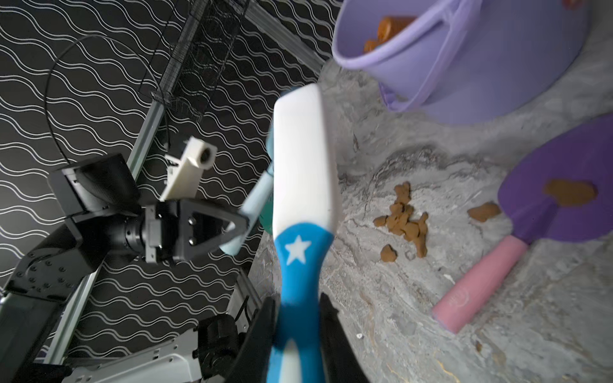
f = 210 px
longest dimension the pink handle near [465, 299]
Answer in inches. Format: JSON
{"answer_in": 4.0}

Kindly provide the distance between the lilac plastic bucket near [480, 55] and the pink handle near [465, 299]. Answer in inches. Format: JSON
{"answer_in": 8.0}

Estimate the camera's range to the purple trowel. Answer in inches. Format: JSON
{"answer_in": 7.8}

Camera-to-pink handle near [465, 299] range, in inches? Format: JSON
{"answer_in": 7.9}

